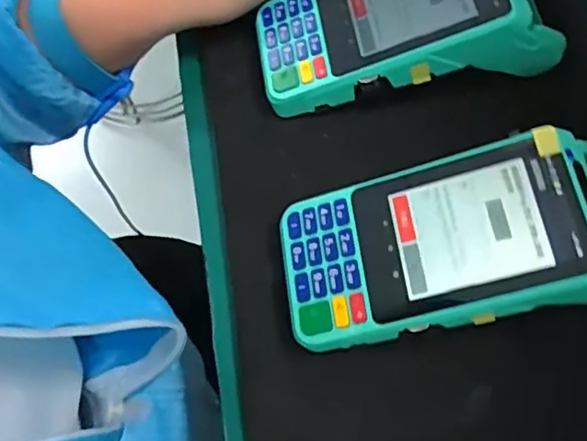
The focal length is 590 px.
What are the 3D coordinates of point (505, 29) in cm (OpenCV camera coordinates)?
(10.9, -9.8, 28.7)

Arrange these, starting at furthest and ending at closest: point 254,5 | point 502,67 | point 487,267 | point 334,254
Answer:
point 254,5, point 502,67, point 334,254, point 487,267

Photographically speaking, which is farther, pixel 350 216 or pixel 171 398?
pixel 171 398

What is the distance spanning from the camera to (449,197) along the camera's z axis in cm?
26.8

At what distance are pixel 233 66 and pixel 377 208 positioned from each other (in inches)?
5.50

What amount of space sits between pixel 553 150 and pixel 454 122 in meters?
0.098

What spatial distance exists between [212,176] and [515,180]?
17.6 centimetres

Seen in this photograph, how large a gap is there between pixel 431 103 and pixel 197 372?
0.718ft

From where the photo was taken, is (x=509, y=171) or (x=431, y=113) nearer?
(x=509, y=171)

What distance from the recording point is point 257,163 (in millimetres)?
345

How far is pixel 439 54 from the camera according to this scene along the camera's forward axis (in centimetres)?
30.2

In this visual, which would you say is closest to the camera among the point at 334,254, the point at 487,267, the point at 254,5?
the point at 487,267

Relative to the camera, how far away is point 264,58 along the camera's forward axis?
1.112 feet

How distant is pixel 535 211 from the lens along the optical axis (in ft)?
0.822

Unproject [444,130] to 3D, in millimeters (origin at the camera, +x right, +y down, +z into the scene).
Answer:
(92, -55, 347)

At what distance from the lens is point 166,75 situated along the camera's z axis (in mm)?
1181

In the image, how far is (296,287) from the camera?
0.935ft

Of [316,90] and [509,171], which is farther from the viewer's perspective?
[316,90]

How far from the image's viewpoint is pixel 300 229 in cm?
29.2

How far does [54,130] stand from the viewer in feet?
1.257

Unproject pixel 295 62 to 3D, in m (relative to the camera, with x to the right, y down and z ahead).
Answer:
(0.002, -0.089, 0.329)

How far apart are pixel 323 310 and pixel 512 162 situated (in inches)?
4.35
